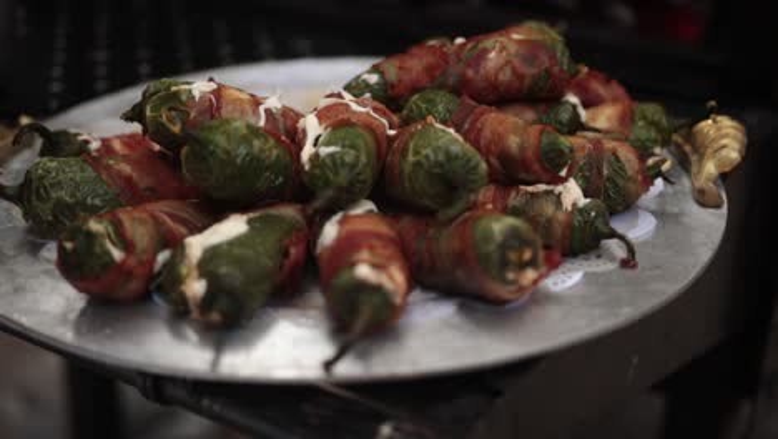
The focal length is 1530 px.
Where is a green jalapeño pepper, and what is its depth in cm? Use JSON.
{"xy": [205, 107], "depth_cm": 66.6}
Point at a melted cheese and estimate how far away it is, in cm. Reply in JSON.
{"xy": [200, 248], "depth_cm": 61.0}
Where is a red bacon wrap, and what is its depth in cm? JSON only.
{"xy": [457, 258], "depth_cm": 61.7}
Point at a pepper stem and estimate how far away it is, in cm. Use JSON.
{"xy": [351, 338], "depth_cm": 58.5}
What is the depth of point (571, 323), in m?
0.614
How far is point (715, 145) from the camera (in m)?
0.764
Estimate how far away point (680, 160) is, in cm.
78.7
